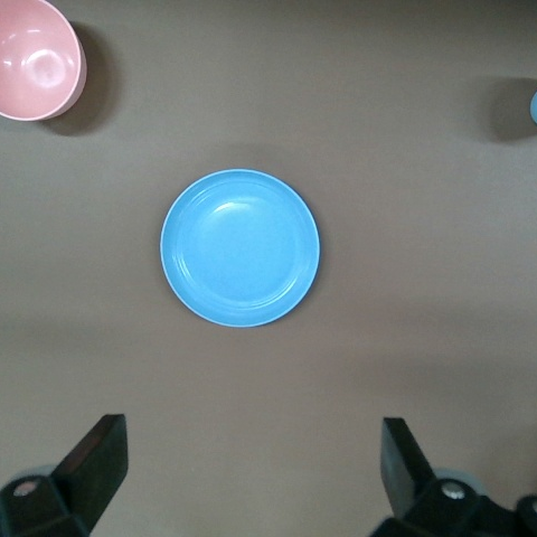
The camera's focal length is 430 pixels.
how far r the fingers from the blue plate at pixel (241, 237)
In cm, please. -> 40.8 cm.
